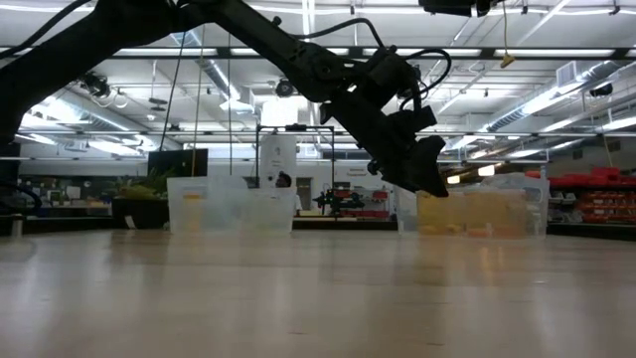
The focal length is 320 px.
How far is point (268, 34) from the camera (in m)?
0.449
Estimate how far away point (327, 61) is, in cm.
44.2
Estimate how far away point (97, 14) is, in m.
0.404
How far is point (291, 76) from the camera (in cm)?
46.6
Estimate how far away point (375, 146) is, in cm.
46.9
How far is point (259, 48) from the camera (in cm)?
45.6
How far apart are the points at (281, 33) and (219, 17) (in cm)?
8.6
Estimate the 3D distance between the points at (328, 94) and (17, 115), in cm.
40.0
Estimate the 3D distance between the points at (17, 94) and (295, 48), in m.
0.342
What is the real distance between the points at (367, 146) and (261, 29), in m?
0.219
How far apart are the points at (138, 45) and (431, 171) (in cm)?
44.8
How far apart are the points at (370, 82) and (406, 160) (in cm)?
13.9
